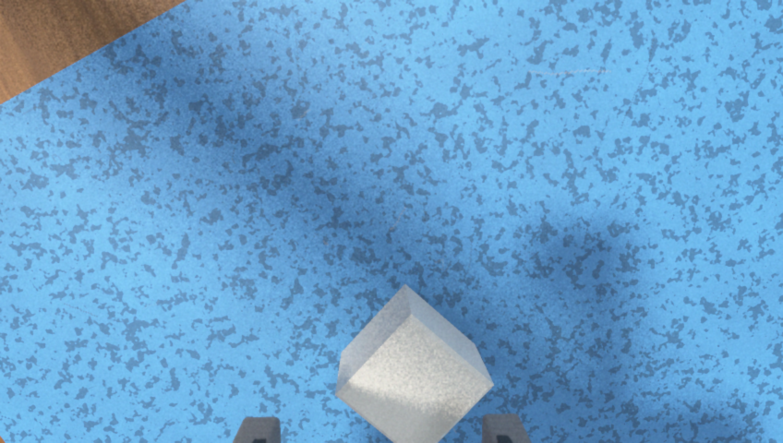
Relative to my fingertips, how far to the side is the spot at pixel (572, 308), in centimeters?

That's 7.3cm to the right.

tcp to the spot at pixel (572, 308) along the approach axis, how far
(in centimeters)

Estimated 7.4cm.

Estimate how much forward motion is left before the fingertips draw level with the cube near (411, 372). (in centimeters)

Looks like 3.8cm.

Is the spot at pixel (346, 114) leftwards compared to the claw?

Yes

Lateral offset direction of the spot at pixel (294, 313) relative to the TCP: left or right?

Left, judging by the image.

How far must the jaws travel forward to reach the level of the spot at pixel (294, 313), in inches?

Roughly 2.9in ahead of the tips.

